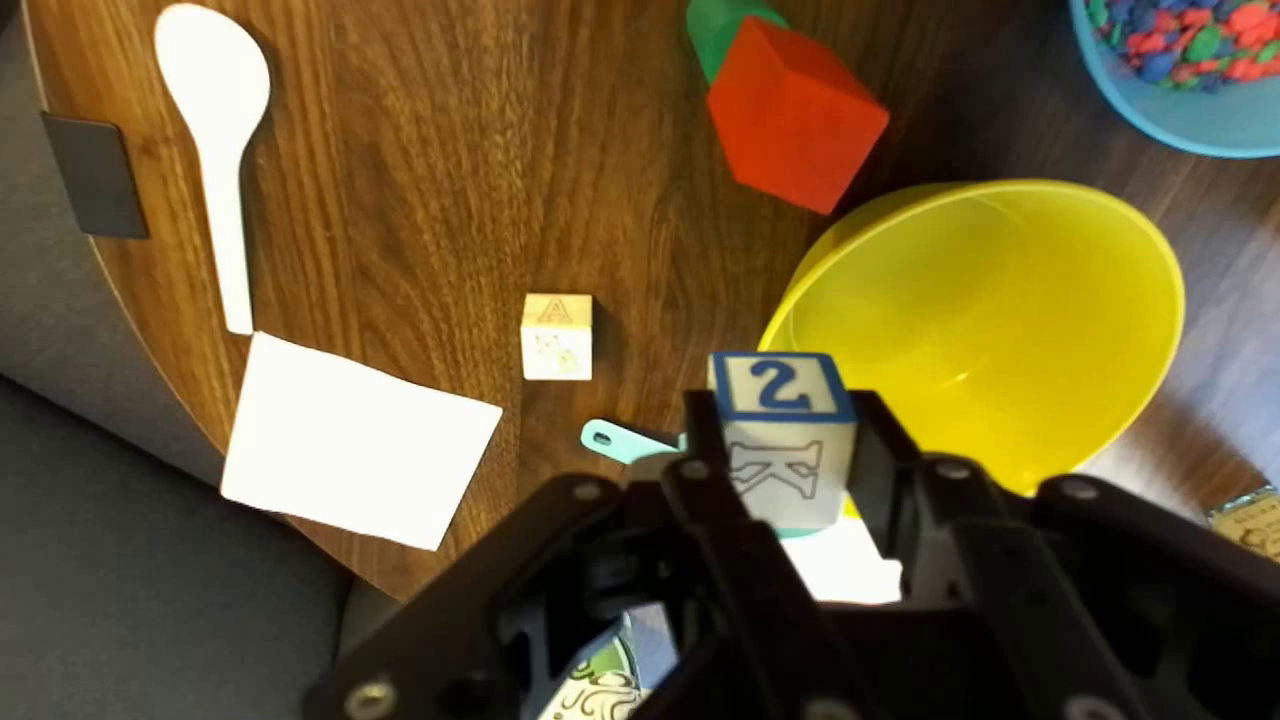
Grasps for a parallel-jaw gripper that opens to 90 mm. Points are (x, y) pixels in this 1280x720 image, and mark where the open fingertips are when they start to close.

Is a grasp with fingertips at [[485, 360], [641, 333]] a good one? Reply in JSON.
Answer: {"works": true}

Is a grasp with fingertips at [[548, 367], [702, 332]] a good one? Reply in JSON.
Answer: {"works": false, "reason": "slips"}

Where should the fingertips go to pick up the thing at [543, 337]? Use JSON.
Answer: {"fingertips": [[504, 324], [613, 324]]}

